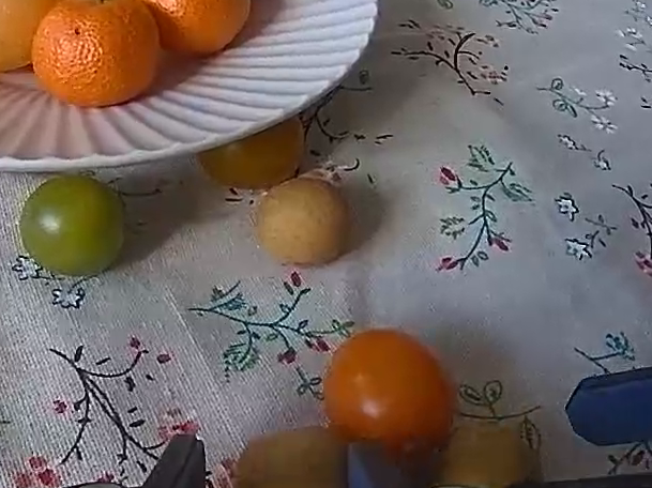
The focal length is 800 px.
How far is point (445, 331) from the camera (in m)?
0.212
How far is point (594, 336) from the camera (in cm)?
21.4
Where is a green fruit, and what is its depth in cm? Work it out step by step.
Location: (75, 219)
Opposite edges: (19, 226), (123, 226)
Size in the image = 123 - 19 = 104 px
Physical size ≈ 2.6 cm
Distance from the camera = focal length × physical size / size in the image = 800 × 2.6 / 104 = 20.0 cm
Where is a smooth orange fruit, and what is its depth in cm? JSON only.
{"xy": [93, 50], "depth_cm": 20.3}
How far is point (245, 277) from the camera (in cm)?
21.2
